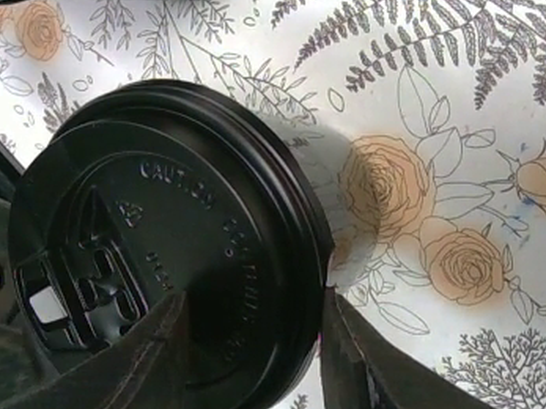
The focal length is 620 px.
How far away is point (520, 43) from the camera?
0.650ft

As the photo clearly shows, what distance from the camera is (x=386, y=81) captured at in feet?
0.72

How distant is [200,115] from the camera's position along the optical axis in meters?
0.14

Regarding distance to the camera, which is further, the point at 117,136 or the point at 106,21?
the point at 106,21

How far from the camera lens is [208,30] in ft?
0.81

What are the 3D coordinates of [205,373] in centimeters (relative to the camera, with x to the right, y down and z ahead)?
(-1.6, 4.0, 14.5)

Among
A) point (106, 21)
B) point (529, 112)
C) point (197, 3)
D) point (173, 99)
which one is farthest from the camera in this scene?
point (106, 21)

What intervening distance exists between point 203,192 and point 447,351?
131mm

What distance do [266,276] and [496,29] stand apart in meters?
0.12

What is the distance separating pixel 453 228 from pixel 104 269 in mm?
122

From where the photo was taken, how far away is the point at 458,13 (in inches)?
8.07

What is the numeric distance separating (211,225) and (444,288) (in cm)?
11.6

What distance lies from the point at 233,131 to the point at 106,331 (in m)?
0.06

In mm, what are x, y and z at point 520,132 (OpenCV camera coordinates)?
(80, -23, 202)

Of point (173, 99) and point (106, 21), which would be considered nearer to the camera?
point (173, 99)

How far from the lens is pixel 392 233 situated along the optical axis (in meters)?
0.23

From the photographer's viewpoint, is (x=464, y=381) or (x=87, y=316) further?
(x=464, y=381)

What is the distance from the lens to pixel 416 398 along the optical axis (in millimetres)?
84

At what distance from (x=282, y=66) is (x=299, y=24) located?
0.02 meters

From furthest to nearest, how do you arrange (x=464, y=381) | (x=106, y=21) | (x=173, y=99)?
1. (x=106, y=21)
2. (x=464, y=381)
3. (x=173, y=99)

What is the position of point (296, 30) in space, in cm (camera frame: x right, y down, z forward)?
(0.9, -6.4, 23.1)

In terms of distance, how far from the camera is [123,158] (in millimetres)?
142

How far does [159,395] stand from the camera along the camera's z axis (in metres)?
0.10
